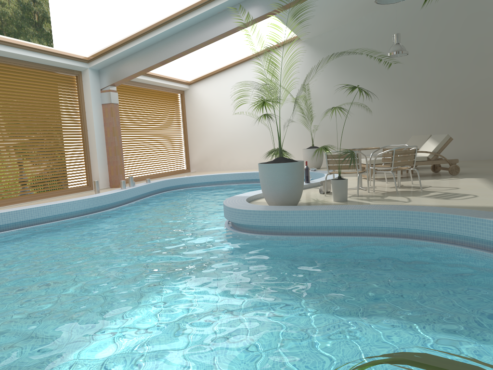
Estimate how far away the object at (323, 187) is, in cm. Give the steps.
Edges: (319, 189), (331, 186)
Real size ≈ 21.5 cm
Size in the image = √((331 - 319)² + (189 - 186)²) = 12 px
Focal length ≈ 430 px
Distance = focal length · real size / size in the image = 430 · 21.5 / 12 = 770.4 cm
